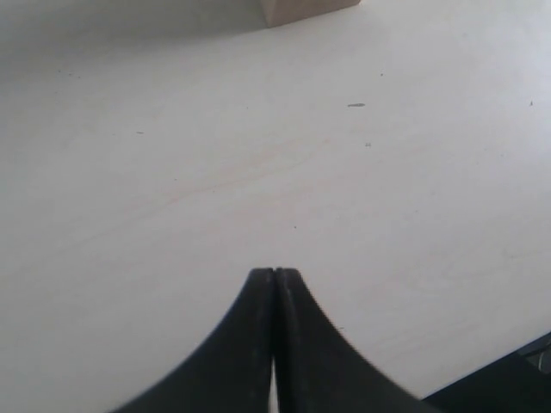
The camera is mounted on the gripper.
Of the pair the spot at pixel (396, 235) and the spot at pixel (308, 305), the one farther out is the spot at pixel (396, 235).
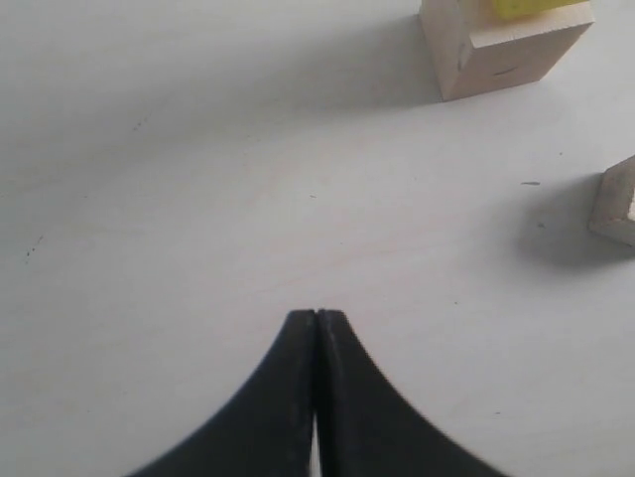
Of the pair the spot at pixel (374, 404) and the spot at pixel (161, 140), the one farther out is the spot at pixel (161, 140).
